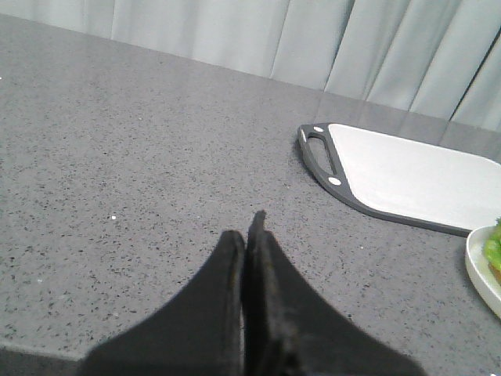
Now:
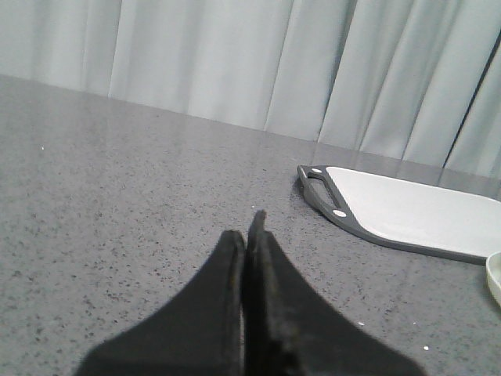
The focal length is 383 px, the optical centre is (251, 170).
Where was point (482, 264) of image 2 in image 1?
[465, 237]
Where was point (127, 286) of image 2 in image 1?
[129, 261]
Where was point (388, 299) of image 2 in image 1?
[368, 274]
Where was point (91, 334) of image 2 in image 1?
[97, 308]
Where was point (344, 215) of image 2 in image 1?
[339, 182]
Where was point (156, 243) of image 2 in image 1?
[157, 215]
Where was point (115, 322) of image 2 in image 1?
[118, 296]
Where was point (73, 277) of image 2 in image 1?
[80, 252]
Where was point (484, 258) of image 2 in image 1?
[468, 232]
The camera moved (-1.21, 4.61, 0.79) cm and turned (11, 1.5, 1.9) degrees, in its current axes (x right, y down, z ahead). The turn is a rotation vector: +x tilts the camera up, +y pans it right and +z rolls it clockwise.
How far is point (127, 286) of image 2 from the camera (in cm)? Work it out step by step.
Match in image 1: (129, 261)
Lens distortion: small
Without the rotation = (129, 261) rotated by (-11, -1.5, -1.9) degrees = (114, 349)
Disparity in y = 349 - 286 = 63 px
Pixels from centre = 349 - 170 = 179 px
Depth = (focal length * move down - pixels from centre * move ahead) / disparity = (383 * 4.61 - 179 * 0.79) / 63 = (1765.63 - 141.41) / 63 = 1624.22 / 63 = 25.8 cm
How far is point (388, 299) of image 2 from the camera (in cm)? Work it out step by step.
Match in image 1: (368, 274)
Lens distortion: small
Without the rotation = (368, 274) rotated by (-11, -1.5, -1.9) degrees = (370, 353)
Disparity in y = 353 - 299 = 54 px
Pixels from centre = 353 - 170 = 183 px
Depth = (focal length * move down - pixels from centre * move ahead) / disparity = (383 * 4.61 - 183 * 0.79) / 54 = (1765.63 - 144.57) / 54 = 1621.06 / 54 = 30.0 cm
